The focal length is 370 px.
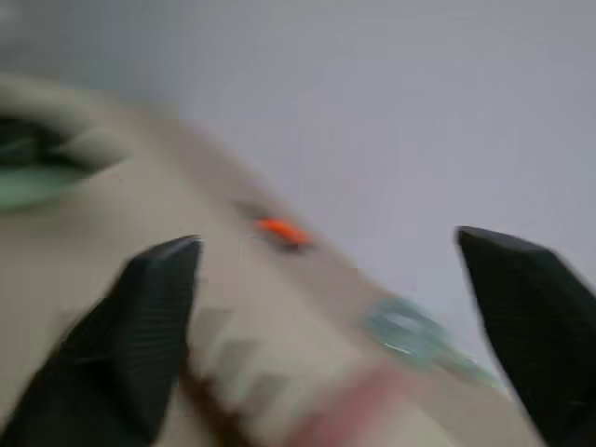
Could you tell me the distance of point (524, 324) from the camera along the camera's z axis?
0.07 m

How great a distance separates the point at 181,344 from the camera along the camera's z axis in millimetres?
87

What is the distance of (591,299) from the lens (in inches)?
2.49

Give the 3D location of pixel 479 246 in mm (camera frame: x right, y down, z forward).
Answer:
(45, 6, 89)

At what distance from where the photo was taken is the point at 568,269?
69mm

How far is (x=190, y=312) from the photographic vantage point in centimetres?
9.6

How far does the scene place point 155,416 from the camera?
0.07 meters

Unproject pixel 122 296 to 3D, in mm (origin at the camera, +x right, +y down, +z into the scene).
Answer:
(-31, 13, 66)

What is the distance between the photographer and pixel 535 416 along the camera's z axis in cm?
7.1

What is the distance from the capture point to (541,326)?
6.7 cm

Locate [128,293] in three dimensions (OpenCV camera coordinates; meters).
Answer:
(-0.030, 0.013, 0.066)

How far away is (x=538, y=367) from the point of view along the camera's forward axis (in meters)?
0.07
